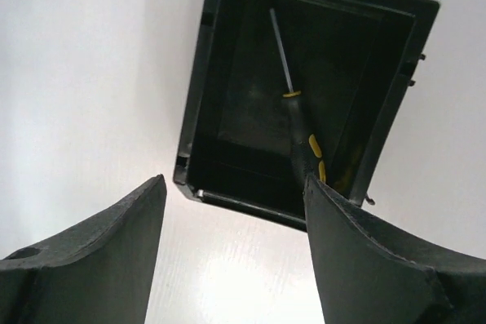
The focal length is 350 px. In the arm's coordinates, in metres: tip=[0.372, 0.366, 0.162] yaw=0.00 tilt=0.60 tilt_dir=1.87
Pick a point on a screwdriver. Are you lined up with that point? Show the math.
Screwdriver: at (301, 128)
Going straight down, the gripper lands at: (271, 109)
Gap right in the picture ≈ 0.025 m
Gap up in the picture ≈ -0.013 m
Picture right, in the arm's axes = (cos(yaw), sin(yaw)) = (cos(0.00), sin(0.00)) = (1.000, 0.000)
Picture up, in the arm's axes = (-sin(yaw), cos(yaw)) = (0.000, 1.000)
Move = gap right × picture right + gap up × picture up = 0.025 × (1.000, 0.000) + (-0.013) × (0.000, 1.000) = (0.025, -0.013) m
Goal = tip + move = (0.372, 0.366) + (0.025, -0.013) = (0.397, 0.353) m
Length of the move = √(0.025² + (-0.013)²) = 0.028 m
Lined up (within 0.02 m)? 0.028 ≥ 0.02, so no
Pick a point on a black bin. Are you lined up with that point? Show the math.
Black bin: at (201, 103)
Going straight down, the gripper lands at: (271, 109)
Gap right in the picture ≈ -0.034 m
Gap up in the picture ≈ 0.018 m
Picture right, in the arm's axes = (cos(yaw), sin(yaw)) = (cos(0.00), sin(0.00)) = (1.000, 0.000)
Picture up, in the arm's axes = (-sin(yaw), cos(yaw)) = (0.000, 1.000)
Move = gap right × picture right + gap up × picture up = -0.034 × (1.000, 0.000) + 0.018 × (0.000, 1.000) = (-0.034, 0.018) m
Goal = tip + move = (0.372, 0.366) + (-0.034, 0.018) = (0.338, 0.384) m
Length of the move = √((-0.034)² + 0.018²) = 0.038 m
Lined up (within 0.02 m)? 0.038 ≥ 0.02, so no
